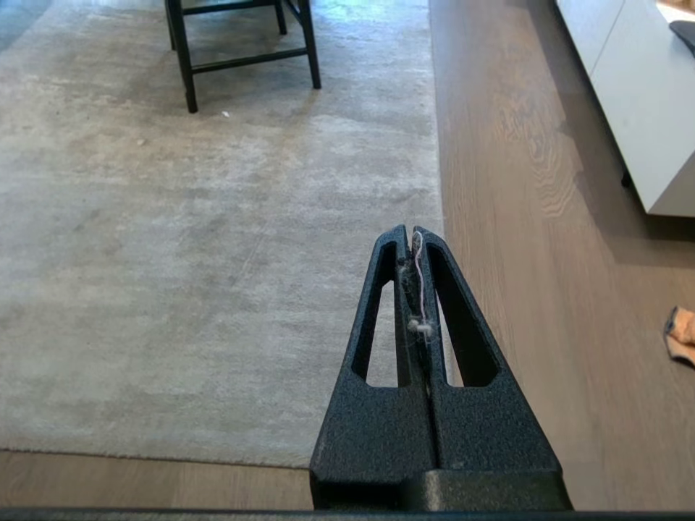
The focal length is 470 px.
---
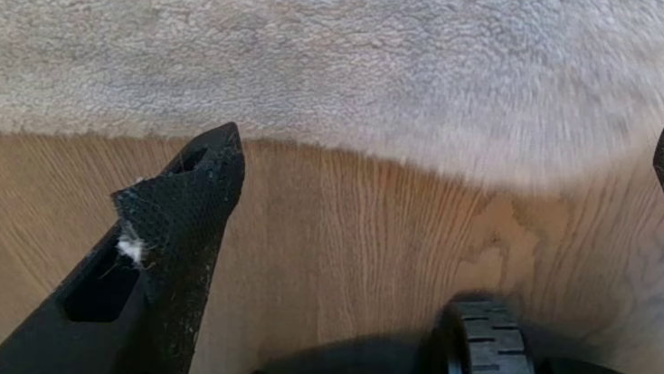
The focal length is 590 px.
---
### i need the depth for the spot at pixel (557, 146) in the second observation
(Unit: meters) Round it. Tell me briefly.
Close to 0.4 meters.

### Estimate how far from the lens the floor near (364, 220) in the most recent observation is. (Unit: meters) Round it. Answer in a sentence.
It's about 0.5 meters away.

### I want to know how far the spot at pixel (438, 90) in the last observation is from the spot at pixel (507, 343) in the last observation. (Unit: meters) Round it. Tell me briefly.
Straight line: 0.3 meters.

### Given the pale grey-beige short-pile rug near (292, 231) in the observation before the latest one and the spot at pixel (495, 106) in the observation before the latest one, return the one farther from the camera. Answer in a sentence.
I think the spot at pixel (495, 106) in the observation before the latest one.

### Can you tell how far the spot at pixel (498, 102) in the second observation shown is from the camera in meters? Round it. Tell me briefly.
Roughly 0.4 meters.

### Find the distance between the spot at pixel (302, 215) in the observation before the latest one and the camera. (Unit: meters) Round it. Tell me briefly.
Around 1.2 meters.

